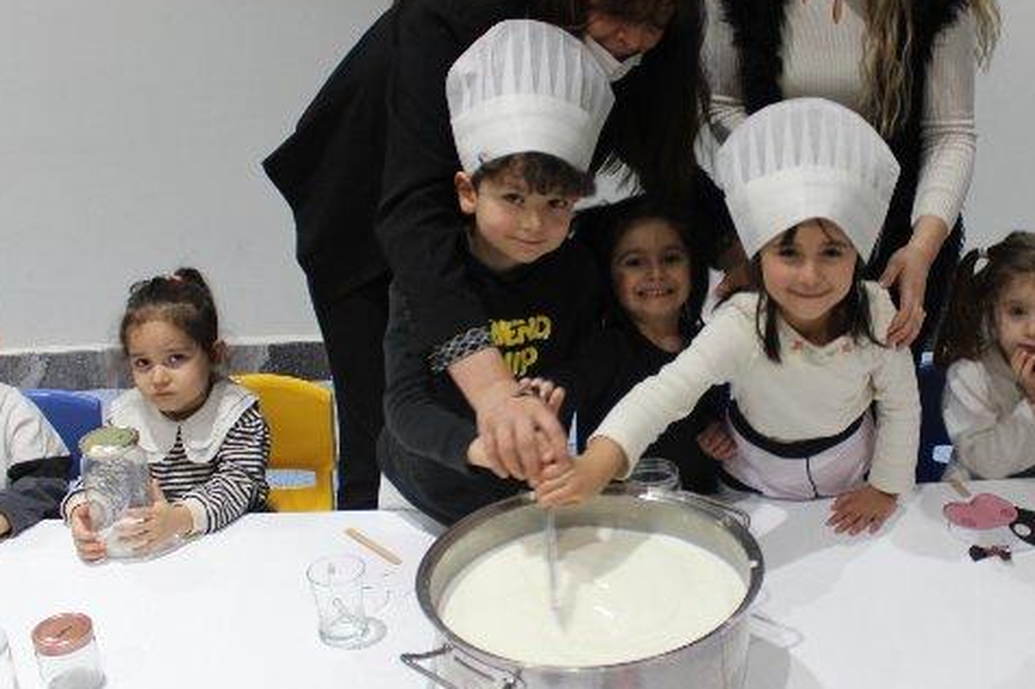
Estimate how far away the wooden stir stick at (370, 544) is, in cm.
154.1
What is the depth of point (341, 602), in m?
1.380
